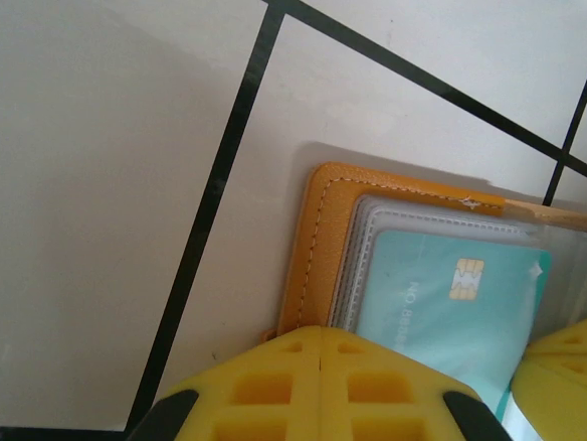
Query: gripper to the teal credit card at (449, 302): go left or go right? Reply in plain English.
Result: It's right for the teal credit card at (449, 302).
